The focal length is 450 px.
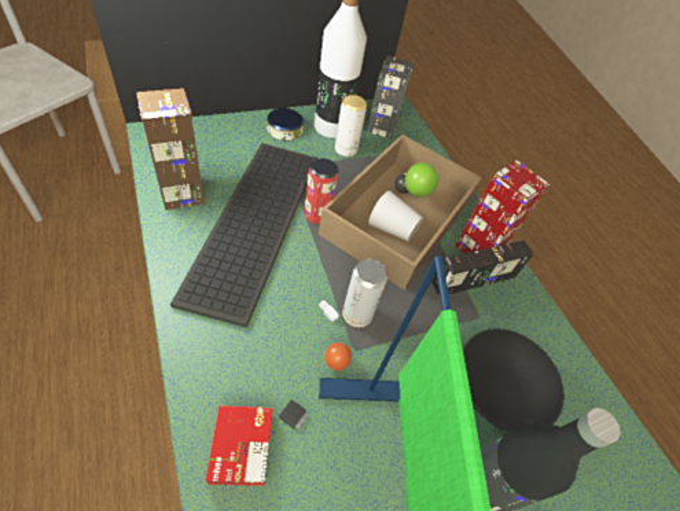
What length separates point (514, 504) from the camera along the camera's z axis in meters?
0.534

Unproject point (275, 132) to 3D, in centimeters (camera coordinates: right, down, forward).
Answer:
(-14.7, -28.2, 101.5)

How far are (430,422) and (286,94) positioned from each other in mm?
1041

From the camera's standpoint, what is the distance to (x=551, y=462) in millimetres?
457

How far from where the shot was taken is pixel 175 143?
0.753 meters

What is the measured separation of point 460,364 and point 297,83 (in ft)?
3.398

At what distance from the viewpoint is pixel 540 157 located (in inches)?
101.98

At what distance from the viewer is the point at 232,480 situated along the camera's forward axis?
588 millimetres

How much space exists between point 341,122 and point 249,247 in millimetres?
353

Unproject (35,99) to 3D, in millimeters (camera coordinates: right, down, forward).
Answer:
(-1097, -564, 1626)

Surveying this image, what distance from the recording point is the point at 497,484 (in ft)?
1.734

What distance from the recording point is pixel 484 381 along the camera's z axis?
2.424 feet

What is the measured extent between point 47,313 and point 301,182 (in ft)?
4.099

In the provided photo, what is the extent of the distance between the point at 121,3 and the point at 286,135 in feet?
1.372

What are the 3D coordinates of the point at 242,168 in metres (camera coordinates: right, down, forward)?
(-0.209, -0.188, 0.962)

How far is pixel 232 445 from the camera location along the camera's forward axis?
61.2 cm

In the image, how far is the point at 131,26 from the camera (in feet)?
3.122
